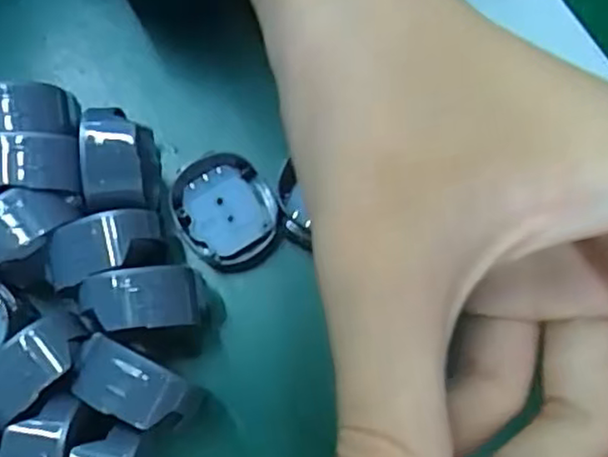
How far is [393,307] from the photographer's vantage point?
9.2 cm

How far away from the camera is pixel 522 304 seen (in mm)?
125

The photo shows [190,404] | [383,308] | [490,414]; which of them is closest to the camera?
[383,308]

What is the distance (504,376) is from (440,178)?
0.046 metres

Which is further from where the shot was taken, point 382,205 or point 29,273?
point 29,273

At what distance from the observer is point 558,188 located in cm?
9.6

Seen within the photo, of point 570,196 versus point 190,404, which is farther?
point 190,404

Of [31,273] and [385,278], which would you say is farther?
[31,273]

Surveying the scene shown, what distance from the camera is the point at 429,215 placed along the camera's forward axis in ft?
0.314

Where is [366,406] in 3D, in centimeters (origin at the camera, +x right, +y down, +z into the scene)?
(0.9, 2.5, 9.2)

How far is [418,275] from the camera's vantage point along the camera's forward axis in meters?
0.093

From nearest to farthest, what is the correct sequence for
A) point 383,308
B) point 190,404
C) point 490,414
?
point 383,308 → point 490,414 → point 190,404

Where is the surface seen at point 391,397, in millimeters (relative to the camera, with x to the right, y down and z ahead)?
(12, 24, 91)

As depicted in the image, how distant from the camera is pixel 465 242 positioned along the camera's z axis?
0.098m

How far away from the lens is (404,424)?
90 mm

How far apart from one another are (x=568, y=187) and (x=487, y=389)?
0.044 m

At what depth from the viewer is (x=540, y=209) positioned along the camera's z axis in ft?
0.319

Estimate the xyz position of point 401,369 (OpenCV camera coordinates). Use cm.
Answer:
(1.4, 2.0, 9.1)

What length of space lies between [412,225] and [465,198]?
10mm

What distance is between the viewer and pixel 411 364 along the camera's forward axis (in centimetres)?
9.1

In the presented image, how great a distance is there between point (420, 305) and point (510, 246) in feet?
0.061

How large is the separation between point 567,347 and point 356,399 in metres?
0.049
